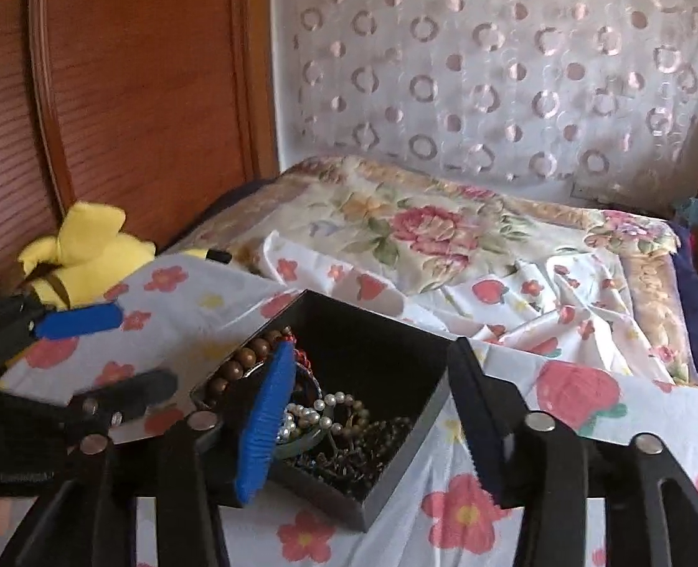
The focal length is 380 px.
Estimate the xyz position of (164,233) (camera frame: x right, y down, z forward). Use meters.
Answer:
(-0.543, -0.138, 1.029)

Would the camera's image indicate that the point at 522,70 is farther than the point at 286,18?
No

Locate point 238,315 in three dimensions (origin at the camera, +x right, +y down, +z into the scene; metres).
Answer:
(-0.109, 0.033, 0.367)

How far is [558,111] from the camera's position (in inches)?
60.86

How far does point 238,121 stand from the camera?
119.6cm

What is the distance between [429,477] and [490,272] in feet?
2.369

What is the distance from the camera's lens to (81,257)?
59.4cm

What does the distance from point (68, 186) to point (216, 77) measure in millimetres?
595

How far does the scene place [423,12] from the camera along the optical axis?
1.536m

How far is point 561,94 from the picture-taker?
1.491 meters

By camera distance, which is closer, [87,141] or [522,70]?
[87,141]

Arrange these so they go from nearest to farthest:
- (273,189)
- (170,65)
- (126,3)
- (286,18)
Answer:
(126,3) < (170,65) < (273,189) < (286,18)

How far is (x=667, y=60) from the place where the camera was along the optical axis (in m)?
1.099

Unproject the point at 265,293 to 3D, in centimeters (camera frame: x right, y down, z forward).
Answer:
(-8.7, 1.1, 39.5)

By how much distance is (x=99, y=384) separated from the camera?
0.289 metres

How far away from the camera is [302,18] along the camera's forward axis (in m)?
1.783

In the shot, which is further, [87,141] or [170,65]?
[170,65]

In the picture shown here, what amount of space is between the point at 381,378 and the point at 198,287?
0.777ft

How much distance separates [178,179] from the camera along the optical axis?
1030mm

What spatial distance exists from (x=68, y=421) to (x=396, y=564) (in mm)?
184

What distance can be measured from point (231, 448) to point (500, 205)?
1.243 m

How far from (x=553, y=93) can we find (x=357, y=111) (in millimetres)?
1066

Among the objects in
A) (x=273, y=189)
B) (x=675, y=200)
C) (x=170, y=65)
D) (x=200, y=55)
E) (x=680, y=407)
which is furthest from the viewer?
(x=675, y=200)
